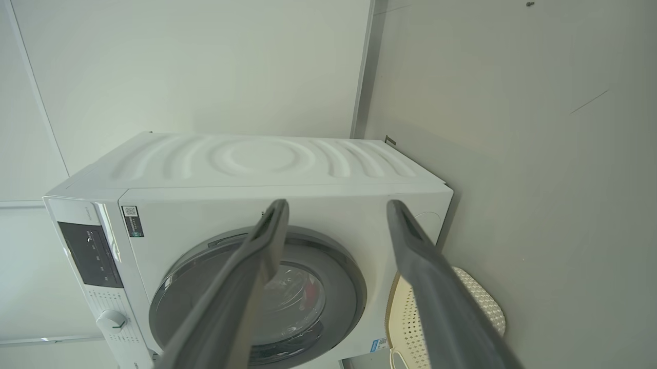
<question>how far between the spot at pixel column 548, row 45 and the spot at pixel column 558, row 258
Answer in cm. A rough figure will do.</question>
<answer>36</answer>
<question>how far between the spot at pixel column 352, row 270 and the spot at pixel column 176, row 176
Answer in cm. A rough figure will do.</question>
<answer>42</answer>
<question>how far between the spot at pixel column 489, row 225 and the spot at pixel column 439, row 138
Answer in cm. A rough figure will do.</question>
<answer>28</answer>
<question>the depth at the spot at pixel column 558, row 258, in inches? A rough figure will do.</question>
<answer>15</answer>
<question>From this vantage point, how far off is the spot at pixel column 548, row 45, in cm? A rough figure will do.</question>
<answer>42</answer>
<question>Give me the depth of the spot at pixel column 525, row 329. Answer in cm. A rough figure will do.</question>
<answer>44</answer>
